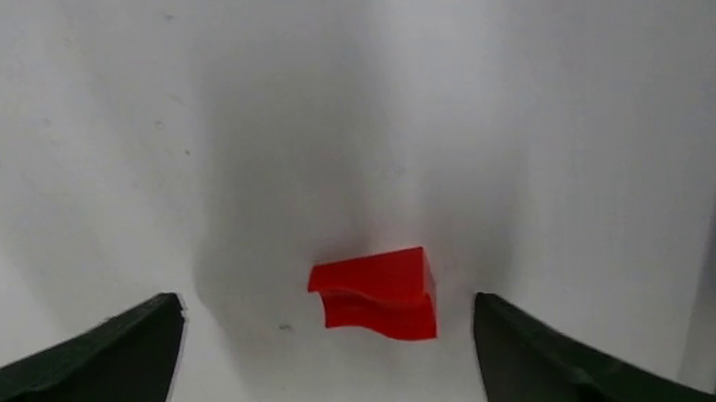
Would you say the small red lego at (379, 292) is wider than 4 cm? no
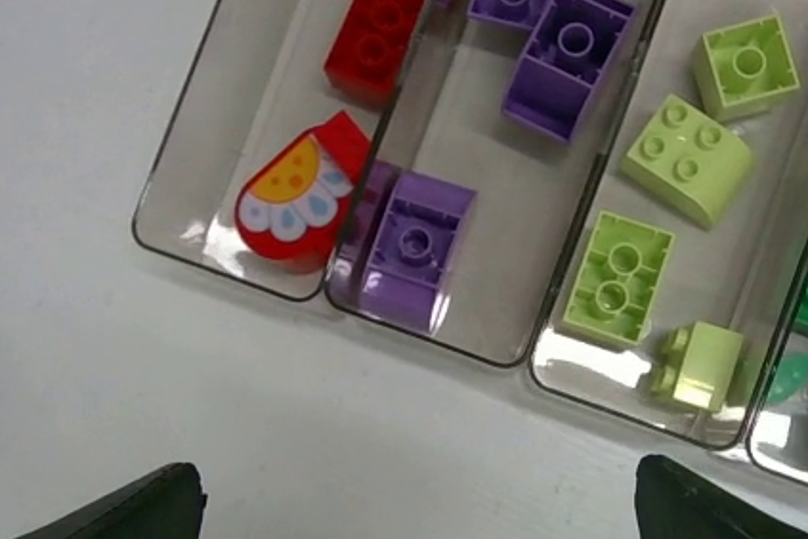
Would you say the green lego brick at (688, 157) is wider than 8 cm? no
